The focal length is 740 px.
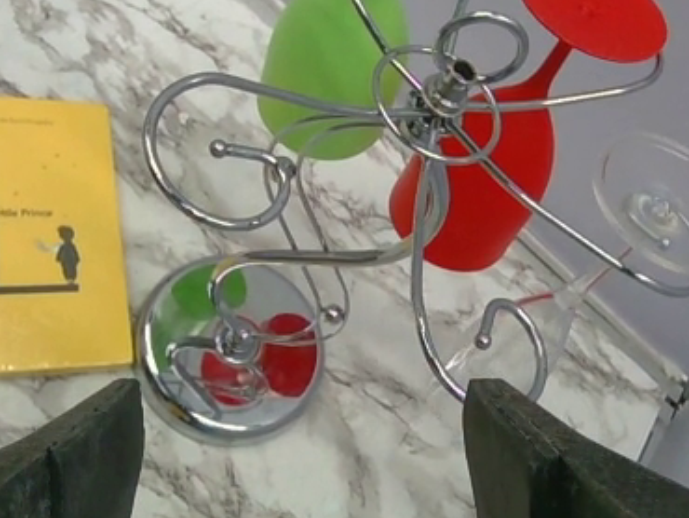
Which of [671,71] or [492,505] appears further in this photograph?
[671,71]

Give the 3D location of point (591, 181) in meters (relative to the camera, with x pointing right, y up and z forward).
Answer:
(0.224, 0.070, 0.673)

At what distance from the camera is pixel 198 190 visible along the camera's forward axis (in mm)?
606

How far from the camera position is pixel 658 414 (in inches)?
28.01

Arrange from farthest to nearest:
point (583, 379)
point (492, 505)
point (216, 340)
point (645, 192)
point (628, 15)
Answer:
point (583, 379)
point (216, 340)
point (628, 15)
point (645, 192)
point (492, 505)

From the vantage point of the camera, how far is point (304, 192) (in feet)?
2.123

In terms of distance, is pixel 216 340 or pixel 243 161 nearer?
pixel 216 340

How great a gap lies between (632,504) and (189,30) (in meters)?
0.656

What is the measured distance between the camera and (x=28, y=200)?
53.0cm

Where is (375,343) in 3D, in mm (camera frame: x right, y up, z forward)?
(26, -71, 612)

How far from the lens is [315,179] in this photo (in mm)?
658

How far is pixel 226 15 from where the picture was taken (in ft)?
2.281

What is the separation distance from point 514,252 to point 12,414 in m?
0.468

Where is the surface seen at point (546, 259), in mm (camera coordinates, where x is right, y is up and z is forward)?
(201, -1, 732)

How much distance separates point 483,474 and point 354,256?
27.1 centimetres

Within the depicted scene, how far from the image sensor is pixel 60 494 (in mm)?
98

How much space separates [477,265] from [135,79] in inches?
13.84

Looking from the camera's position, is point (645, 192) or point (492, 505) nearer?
point (492, 505)

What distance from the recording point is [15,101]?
558 millimetres

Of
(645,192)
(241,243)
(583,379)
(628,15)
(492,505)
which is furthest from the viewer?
(583,379)

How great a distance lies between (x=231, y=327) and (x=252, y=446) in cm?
9.2

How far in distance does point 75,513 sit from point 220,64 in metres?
0.608

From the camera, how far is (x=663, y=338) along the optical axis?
736mm
